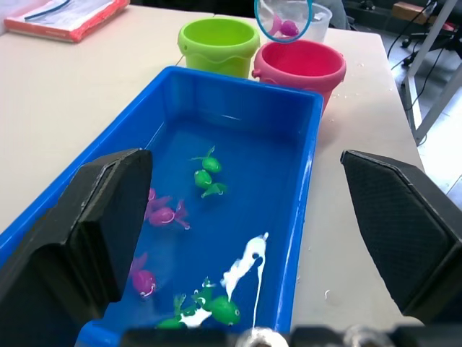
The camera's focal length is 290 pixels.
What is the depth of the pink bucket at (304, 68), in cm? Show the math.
Physical size ~ 10.7 cm
Opposite edges: (260, 49), (339, 83)
Apparent size = sqrt((339 - 260)**2 + (83 - 49)**2) = 86 px
Depth = focal length * physical size / apparent size = 290 * 10.7 / 86 = 36.1 cm
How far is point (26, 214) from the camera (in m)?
0.198
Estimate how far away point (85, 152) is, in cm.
23.8
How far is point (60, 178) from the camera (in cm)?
21.9
